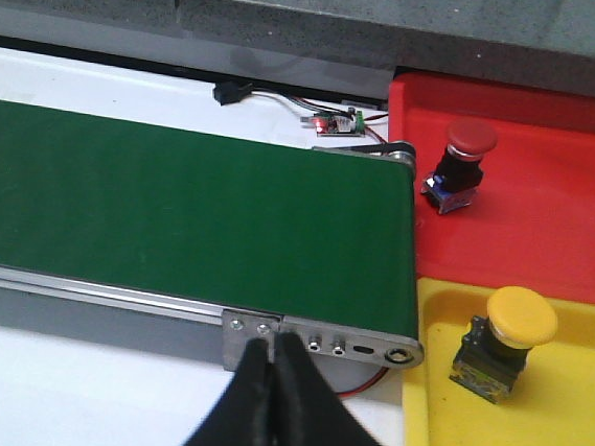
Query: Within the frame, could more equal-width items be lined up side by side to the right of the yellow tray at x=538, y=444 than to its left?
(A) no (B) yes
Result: A
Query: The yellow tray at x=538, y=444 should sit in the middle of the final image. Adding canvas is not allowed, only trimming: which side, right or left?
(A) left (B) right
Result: A
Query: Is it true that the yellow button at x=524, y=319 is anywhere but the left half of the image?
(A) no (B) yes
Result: B
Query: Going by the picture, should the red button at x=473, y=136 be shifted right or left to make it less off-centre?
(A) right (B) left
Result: B
